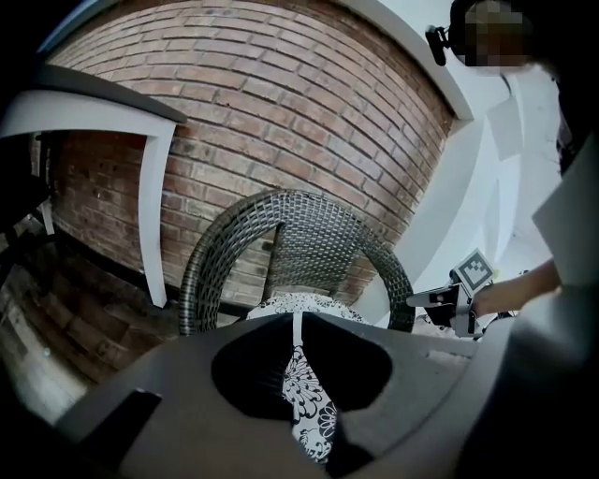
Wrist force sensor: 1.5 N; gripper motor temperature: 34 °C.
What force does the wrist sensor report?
1.5 N
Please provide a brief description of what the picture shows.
A wide-angle view shows a woven chair in front of a brick wall, with part of a table on the left and a person's arm holding a device that bears a black-and-white marker on the right.
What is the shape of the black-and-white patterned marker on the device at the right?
Square
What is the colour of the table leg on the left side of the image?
White
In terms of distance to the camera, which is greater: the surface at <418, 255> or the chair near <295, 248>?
the surface at <418, 255>
